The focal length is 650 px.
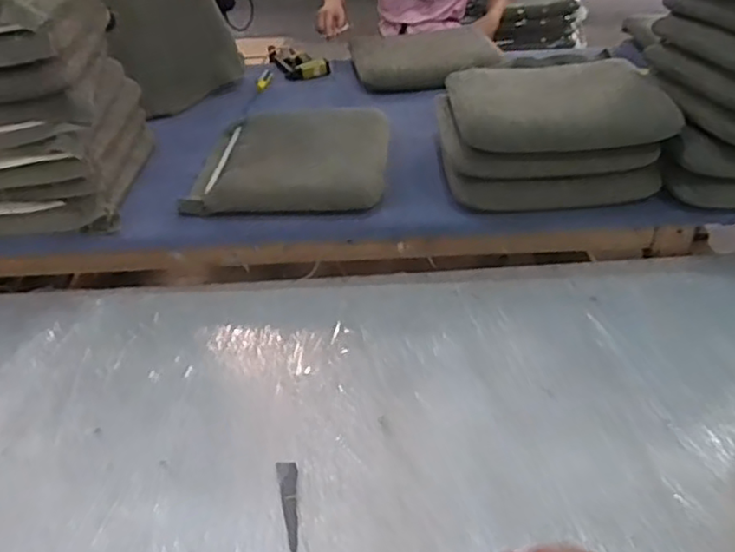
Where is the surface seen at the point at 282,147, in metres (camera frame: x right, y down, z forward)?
(-0.196, -0.296, 1.505)

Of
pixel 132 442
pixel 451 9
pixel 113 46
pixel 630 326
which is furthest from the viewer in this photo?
pixel 451 9

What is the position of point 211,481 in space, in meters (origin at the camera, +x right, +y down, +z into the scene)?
(-0.254, 0.334, 1.059)

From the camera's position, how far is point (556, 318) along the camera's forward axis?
1312mm

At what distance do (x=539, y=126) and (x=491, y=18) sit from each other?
1238mm

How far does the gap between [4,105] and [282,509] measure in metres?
0.936

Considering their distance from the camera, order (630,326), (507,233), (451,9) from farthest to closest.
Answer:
1. (451,9)
2. (507,233)
3. (630,326)

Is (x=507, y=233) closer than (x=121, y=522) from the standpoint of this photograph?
No

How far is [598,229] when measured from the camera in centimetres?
146.2

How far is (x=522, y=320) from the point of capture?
1.314 meters

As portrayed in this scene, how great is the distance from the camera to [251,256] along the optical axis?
1.506m

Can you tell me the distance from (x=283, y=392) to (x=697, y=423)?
28.21 inches

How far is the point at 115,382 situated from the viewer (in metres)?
1.255

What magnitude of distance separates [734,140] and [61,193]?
1.373m

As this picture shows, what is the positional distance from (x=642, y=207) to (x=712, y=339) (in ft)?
1.071

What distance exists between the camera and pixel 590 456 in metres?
1.042

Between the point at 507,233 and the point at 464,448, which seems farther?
the point at 507,233

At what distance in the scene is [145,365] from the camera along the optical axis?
1.292 metres

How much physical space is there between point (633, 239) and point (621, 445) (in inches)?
22.44

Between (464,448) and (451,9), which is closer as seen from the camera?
(464,448)

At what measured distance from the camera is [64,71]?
1.249m

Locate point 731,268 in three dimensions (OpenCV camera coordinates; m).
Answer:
(0.803, -0.016, 1.435)

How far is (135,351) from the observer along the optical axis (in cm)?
132.4
